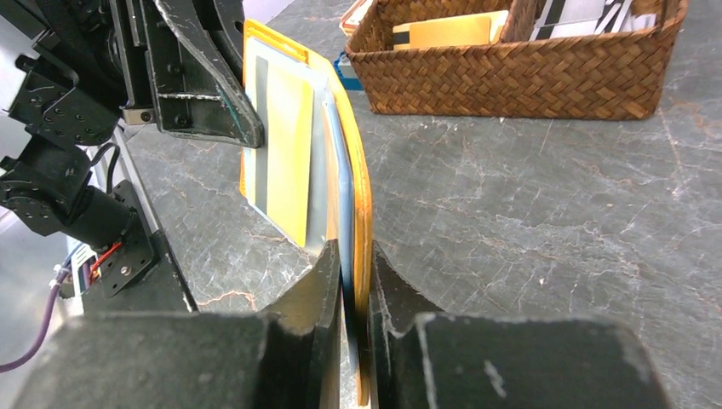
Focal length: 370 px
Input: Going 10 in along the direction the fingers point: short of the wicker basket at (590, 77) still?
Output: nope
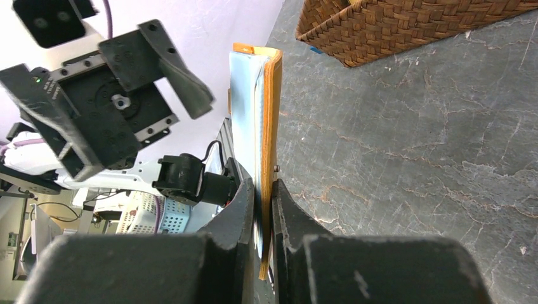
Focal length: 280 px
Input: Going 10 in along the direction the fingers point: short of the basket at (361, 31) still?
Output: nope
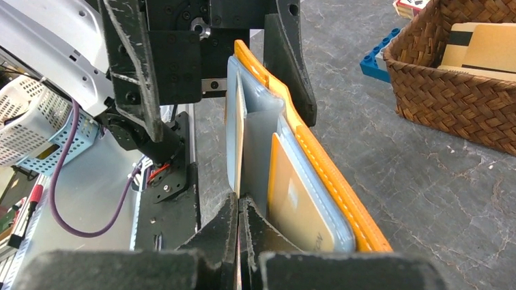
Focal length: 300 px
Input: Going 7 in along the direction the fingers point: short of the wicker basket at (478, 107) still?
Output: nope
